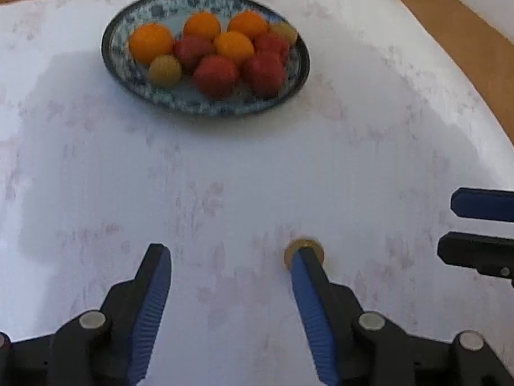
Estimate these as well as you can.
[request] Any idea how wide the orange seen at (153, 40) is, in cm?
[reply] Roughly 3.5 centimetres.
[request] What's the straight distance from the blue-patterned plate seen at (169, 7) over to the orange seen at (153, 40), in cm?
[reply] It's about 8.7 centimetres.
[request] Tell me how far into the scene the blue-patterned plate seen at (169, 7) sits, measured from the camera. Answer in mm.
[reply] Looks like 312 millimetres.
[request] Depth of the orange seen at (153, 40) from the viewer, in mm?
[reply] I'd estimate 248 millimetres.
